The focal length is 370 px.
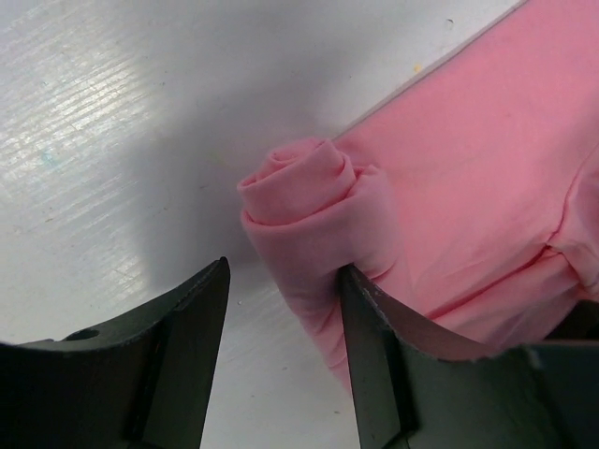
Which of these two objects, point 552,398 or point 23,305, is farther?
point 23,305

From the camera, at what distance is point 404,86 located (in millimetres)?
153

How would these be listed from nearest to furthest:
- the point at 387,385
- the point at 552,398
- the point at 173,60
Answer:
the point at 552,398
the point at 387,385
the point at 173,60

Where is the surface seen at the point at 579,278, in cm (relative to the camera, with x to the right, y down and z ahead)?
(15.7, 2.9, 20.1)

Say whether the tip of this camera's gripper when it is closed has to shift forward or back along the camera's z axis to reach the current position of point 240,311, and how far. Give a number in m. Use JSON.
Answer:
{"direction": "forward", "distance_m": 0.021}

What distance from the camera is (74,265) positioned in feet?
0.462

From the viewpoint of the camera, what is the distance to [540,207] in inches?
7.32

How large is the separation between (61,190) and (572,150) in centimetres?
22.8

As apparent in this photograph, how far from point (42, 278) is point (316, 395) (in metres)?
0.147

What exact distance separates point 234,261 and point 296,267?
0.031 meters

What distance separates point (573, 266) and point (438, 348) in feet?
0.588

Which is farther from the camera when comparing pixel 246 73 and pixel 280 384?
pixel 280 384

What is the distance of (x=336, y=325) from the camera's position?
0.173 m

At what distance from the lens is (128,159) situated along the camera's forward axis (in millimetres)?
133

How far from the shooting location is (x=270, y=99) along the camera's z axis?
139mm

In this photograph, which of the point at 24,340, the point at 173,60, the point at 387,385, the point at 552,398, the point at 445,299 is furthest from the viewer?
the point at 445,299

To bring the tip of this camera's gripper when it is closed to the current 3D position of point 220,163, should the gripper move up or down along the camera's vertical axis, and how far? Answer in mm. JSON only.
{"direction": "up", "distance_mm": 42}

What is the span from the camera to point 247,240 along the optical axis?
15.8 centimetres

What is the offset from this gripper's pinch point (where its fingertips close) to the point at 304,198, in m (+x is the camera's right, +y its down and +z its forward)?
(0.008, -0.028, -0.009)

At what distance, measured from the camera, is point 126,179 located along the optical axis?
0.135 meters

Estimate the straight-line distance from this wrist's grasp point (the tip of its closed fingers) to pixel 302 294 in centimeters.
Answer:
1.4

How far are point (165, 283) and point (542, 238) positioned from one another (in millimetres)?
190

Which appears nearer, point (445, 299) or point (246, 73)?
point (246, 73)

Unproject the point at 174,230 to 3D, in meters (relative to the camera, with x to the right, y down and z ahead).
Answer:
(-0.050, 0.001, 0.147)

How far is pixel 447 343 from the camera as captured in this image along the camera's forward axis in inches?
2.80

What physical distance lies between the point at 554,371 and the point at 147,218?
0.453ft

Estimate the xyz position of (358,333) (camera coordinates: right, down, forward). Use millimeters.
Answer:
(18, 31, 107)
